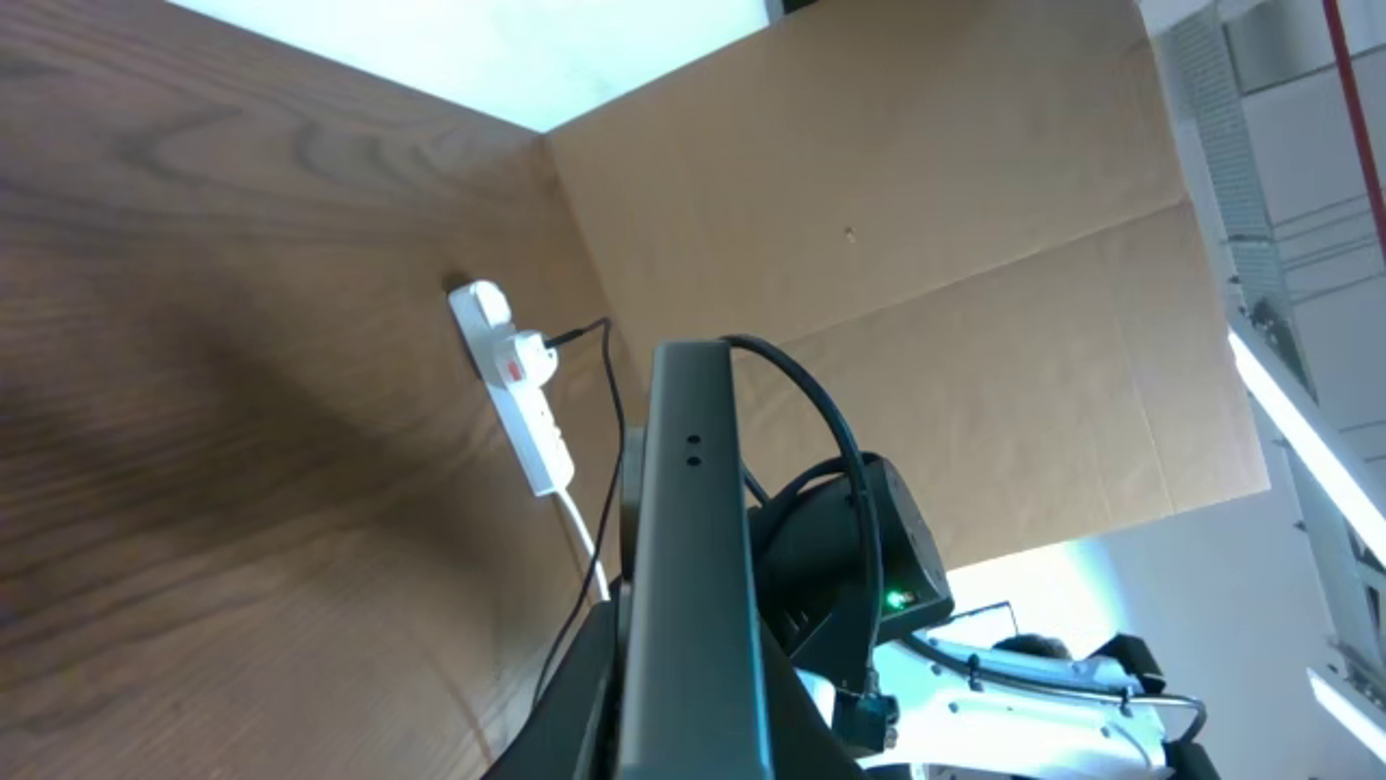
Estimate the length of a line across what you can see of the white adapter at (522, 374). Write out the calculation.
True size ~ 20.5 cm
Edges: (482, 283), (570, 480)
Size in the image = sqrt((570 - 482)**2 + (480 - 283)**2) = 216 px
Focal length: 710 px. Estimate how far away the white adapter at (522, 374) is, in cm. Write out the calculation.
Distance = focal length * true size / size in the image = 710 * 20.5 / 216 = 67.4 cm
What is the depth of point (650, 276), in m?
1.037
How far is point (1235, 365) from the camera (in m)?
0.905
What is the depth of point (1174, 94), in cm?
318.8
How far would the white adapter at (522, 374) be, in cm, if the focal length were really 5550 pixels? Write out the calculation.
Distance = focal length * true size / size in the image = 5550 * 20.5 / 216 = 526.7 cm
